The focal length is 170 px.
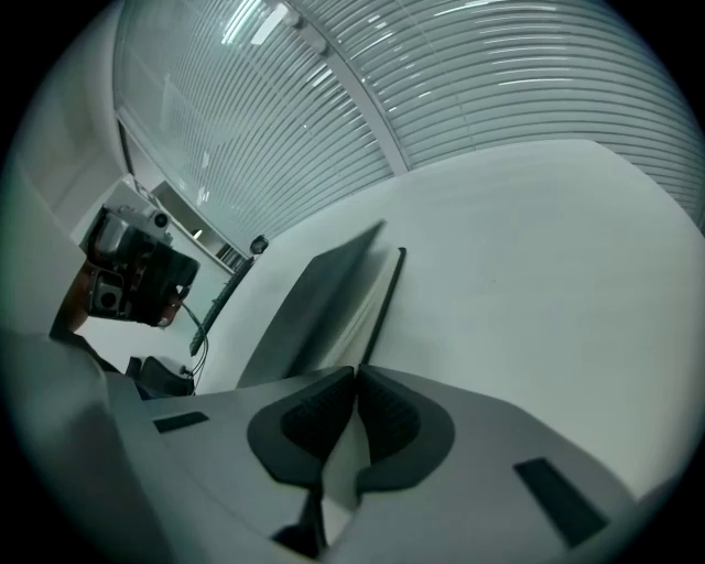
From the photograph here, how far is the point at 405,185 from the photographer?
29.1cm

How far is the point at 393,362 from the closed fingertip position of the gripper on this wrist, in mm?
38

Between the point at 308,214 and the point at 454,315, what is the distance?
59.1 centimetres

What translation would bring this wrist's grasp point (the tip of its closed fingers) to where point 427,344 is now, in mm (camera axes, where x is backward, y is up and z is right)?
(-2, 8, 60)

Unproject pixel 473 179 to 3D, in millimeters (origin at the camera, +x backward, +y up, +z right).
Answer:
(-191, 150, 176)

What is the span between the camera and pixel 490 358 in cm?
8.0

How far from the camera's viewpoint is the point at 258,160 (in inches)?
17.68

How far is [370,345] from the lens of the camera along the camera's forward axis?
0.437 ft

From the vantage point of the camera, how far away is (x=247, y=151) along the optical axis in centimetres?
42.8

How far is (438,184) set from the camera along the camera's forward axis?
23.0 cm

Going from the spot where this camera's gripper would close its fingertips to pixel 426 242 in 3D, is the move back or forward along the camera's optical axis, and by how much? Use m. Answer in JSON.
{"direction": "forward", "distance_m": 0.064}

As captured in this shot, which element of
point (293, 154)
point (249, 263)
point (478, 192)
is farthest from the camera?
point (249, 263)

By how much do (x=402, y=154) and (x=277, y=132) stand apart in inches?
14.35

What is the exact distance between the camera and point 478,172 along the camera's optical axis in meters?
0.19

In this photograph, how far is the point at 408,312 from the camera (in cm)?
13.4

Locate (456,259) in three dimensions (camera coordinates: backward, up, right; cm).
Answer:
(-13.6, 2.0, 9.3)

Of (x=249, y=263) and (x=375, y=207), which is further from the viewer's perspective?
(x=249, y=263)

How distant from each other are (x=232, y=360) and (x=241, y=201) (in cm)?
71.3

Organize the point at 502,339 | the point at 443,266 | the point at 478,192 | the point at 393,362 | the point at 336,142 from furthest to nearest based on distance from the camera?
1. the point at 336,142
2. the point at 478,192
3. the point at 443,266
4. the point at 393,362
5. the point at 502,339

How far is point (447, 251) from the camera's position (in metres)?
0.15

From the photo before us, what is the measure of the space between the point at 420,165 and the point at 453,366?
0.40m

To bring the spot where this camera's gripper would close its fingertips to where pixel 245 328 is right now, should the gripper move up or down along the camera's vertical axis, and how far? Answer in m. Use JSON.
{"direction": "down", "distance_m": 0.047}

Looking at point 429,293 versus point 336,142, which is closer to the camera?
point 429,293

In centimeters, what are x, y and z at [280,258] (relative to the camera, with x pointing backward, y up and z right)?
(-44.7, 6.5, -20.8)

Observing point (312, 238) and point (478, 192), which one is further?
point (312, 238)

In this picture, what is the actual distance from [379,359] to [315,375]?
53 mm

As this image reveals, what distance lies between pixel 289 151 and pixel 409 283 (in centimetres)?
52.2
